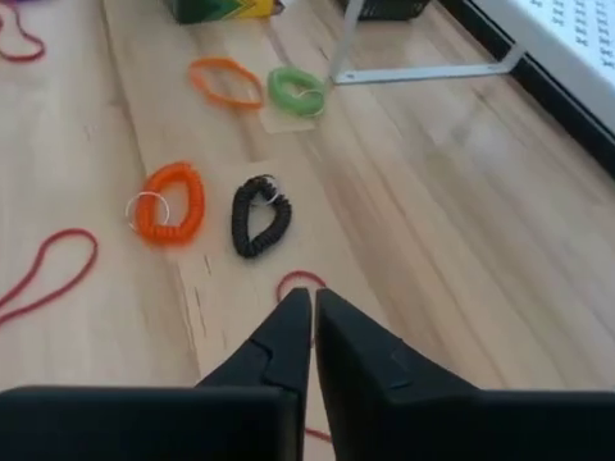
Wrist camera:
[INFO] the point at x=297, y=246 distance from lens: 10.2 inches
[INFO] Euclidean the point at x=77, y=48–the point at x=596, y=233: 17.0 inches
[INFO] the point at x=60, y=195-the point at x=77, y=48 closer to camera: the point at x=60, y=195
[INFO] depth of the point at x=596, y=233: 13.2 inches
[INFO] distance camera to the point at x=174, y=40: 13.8 inches
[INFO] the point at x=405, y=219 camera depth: 11.6 inches
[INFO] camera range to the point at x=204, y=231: 9.8 inches
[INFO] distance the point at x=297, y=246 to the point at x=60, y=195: 5.8 inches
